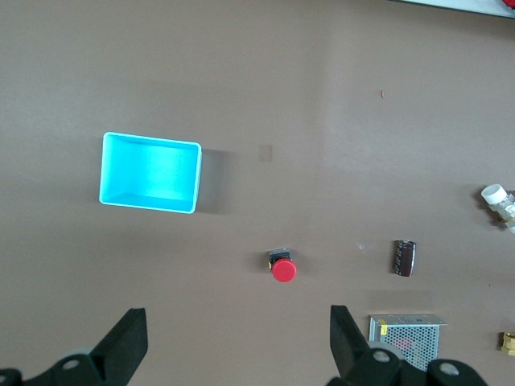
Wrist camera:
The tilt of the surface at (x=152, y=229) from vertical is 90°.
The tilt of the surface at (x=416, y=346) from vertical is 89°.
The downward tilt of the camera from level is 83°.
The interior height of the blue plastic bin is 2.7 inches.
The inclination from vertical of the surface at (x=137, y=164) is 85°.
